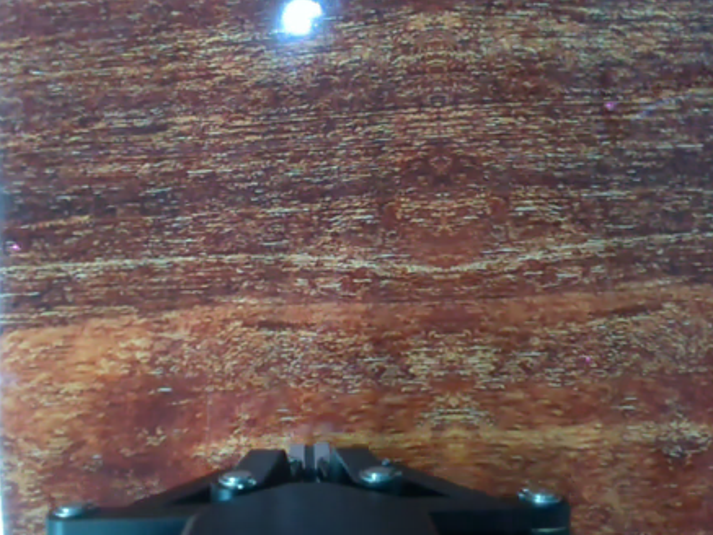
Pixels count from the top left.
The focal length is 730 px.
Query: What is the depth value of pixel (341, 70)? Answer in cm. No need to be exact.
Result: Approximately 27 centimetres.
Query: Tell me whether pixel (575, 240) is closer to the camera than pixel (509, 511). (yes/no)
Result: No.
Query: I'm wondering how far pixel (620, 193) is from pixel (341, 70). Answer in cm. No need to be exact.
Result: Approximately 11 centimetres.
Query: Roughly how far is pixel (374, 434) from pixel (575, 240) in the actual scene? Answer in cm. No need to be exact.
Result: Approximately 10 centimetres.
